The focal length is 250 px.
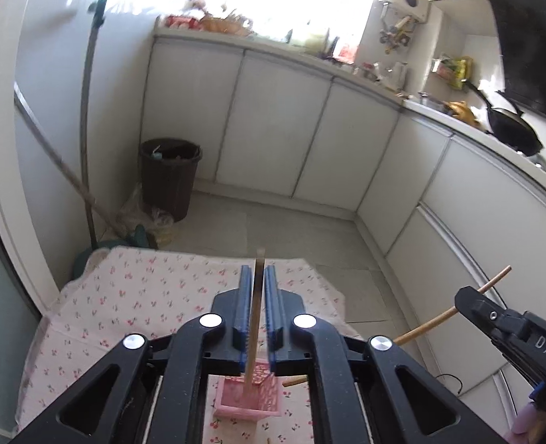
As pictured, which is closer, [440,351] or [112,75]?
[112,75]

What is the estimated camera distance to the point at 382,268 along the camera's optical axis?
111.9 centimetres

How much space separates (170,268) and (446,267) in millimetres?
873

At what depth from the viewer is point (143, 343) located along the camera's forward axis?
6.3 centimetres

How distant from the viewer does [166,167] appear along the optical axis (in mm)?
806

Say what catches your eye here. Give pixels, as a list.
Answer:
- upright chopstick (257,271)
- pink holder (246,396)

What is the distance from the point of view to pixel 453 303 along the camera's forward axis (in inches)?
25.41

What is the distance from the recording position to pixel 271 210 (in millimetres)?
1299

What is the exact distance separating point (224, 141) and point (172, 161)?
33.1 centimetres

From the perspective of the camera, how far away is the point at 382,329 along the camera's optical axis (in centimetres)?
82.6

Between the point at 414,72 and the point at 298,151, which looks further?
the point at 414,72

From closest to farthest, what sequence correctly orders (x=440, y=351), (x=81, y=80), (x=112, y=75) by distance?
1. (x=81, y=80)
2. (x=112, y=75)
3. (x=440, y=351)

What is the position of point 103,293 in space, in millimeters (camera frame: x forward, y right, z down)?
(368, -315, 138)

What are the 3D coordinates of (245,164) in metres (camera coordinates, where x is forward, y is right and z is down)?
(1.147, -0.131, -0.274)

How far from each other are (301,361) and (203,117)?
1.086 m

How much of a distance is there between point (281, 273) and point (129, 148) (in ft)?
2.748

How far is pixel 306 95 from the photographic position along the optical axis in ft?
3.194

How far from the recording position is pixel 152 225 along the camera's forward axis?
841 mm
